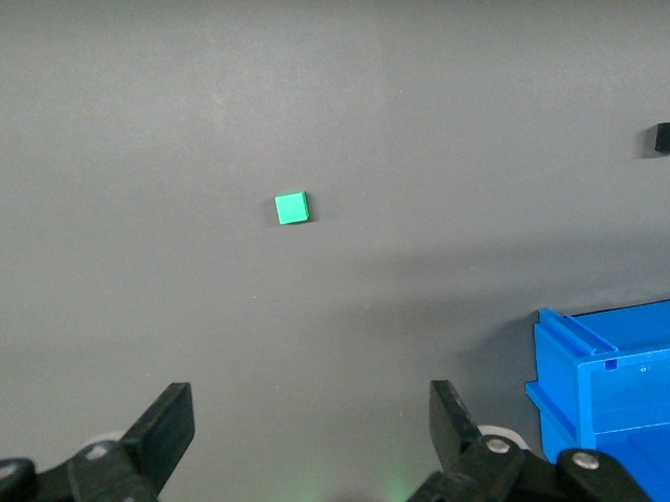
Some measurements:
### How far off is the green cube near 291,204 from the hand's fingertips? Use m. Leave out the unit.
0.37

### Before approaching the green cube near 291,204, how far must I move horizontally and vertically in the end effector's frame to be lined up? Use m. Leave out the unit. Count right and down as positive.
-0.05, -0.10

